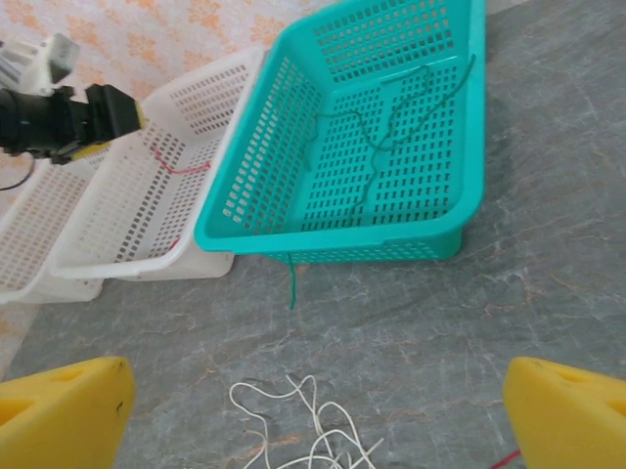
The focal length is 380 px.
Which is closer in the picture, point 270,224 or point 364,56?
point 270,224

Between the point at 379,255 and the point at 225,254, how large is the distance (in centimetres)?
19.4

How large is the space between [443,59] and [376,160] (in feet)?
0.539

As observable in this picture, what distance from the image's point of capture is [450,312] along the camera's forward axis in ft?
1.038

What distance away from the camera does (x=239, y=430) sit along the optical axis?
35.5cm

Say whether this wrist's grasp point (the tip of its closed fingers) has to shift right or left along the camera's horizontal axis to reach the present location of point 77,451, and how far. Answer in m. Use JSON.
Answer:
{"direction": "left", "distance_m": 0.047}

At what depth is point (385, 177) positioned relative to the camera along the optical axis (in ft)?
1.388

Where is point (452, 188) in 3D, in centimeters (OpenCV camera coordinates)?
(13.3, -4.2, 37.4)

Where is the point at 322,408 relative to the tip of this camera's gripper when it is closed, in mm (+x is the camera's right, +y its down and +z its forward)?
(4, 118, 234)

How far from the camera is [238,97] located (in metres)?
0.596

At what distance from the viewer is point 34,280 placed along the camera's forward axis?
1.606 ft

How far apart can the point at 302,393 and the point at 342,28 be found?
0.437m

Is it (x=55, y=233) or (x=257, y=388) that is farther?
(x=55, y=233)

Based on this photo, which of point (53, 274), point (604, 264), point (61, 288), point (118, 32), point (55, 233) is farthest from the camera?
point (55, 233)

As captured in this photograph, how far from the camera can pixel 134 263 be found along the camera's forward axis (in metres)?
0.391

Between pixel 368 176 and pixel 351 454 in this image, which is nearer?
pixel 351 454

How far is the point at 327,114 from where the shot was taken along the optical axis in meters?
0.532

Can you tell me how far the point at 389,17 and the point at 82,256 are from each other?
50.8 centimetres

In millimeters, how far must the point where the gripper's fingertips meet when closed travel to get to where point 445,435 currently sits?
231

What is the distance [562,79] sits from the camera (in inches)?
15.03

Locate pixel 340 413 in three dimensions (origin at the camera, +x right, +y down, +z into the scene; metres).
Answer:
(0.020, 0.152, 0.317)

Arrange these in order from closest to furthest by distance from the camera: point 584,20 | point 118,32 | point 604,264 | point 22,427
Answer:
1. point 22,427
2. point 604,264
3. point 584,20
4. point 118,32

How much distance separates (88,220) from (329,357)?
0.403 m

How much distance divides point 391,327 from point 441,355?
1.91 inches

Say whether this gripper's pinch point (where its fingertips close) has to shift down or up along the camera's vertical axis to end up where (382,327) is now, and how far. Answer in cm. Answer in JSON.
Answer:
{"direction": "down", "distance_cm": 5.0}

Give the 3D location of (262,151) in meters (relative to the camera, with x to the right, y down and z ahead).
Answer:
(-0.063, -0.093, 0.447)

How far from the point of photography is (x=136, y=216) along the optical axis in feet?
1.929
